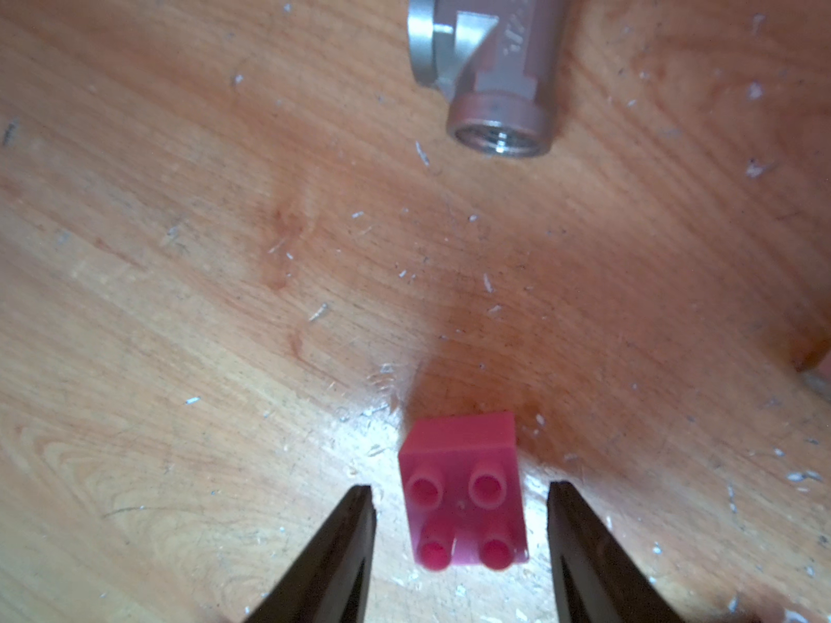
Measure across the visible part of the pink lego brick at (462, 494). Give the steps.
Real span ~ 2.9 cm
Edges: (405, 501), (521, 488)
Apparent span = sqrt((521 - 405)**2 + (501 - 488)**2) = 117 px
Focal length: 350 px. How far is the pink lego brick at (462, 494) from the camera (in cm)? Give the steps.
Depth = focal length * real span / apparent span = 350 * 2.9 / 117 = 8.7 cm
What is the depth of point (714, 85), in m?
0.090
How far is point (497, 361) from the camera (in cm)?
10.7
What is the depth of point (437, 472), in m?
0.088
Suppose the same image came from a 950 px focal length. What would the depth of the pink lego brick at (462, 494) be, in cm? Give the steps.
Depth = focal length * real span / apparent span = 950 * 2.9 / 117 = 23.5 cm
